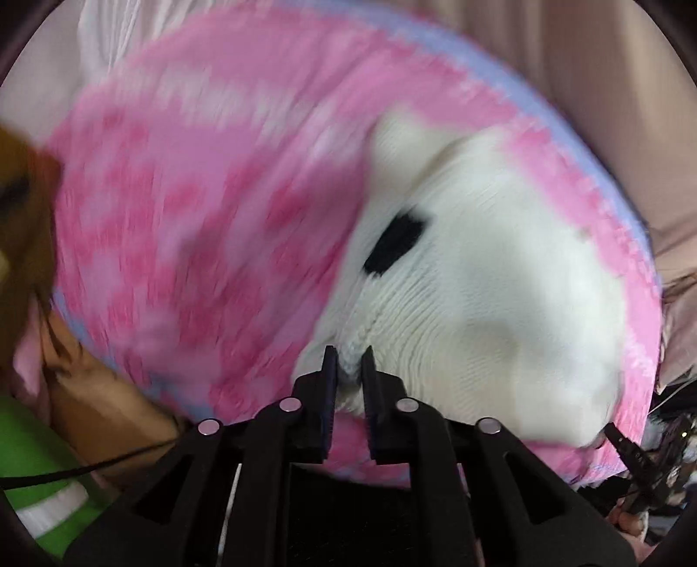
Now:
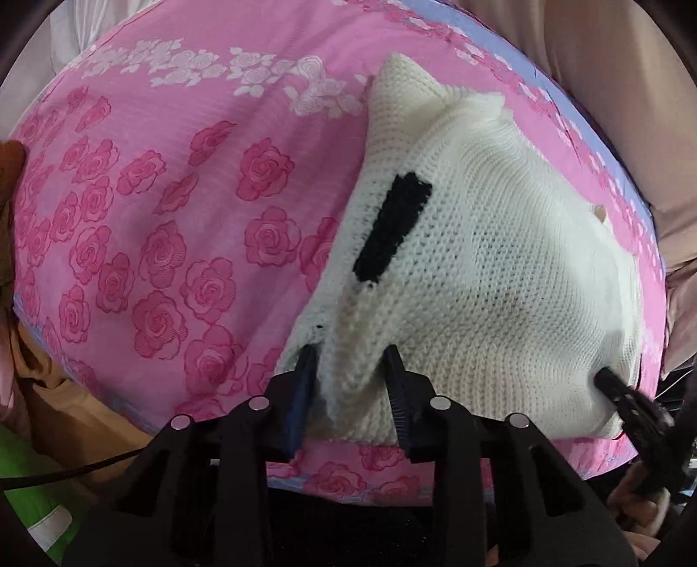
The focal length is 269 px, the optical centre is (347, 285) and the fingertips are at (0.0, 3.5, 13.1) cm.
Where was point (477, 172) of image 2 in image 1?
[465, 210]
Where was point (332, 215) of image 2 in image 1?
[341, 242]
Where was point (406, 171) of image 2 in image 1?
[401, 213]
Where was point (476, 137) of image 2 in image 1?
[466, 179]
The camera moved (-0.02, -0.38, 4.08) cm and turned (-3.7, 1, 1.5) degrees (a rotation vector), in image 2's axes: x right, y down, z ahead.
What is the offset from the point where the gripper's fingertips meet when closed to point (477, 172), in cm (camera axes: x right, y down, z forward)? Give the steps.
In image 1: (465, 210)
Lens distortion: too large to triangulate
Estimated depth ≈ 13.6 cm
Right of the camera ≈ 7.7 cm
Down from the camera ≈ -6.6 cm
From the fingertips = (right, down, depth) - fingertips = (7.7, -6.6, 13.6) - (0.0, 3.5, 13.1) = (7.7, -10.1, 0.5) cm
Would closing now pinch that exact spot? no
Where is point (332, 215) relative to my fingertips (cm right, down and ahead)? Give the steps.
In image 1: (341, 242)
Lens distortion: small
Without the rotation = (341, 242) rotated by (3.7, -1, -1.5) degrees = (335, 224)
Parallax in y = 224 - 215 = 9 px, too small to triangulate
Estimated depth ≈ 14.0 cm
Right of the camera = (x - centre x) * depth / focal length = (332 - 347) * 14.0 / 269 = -0.8 cm
Down from the camera = (y - centre y) * depth / focal length = (215 - 285) * 14.0 / 269 = -3.6 cm
From the fingertips = (right, down, depth) - fingertips = (-0.8, -3.6, 14.0) - (0.0, 3.5, 13.1) = (-0.8, -7.1, 0.9) cm
Would closing now pinch that exact spot? no
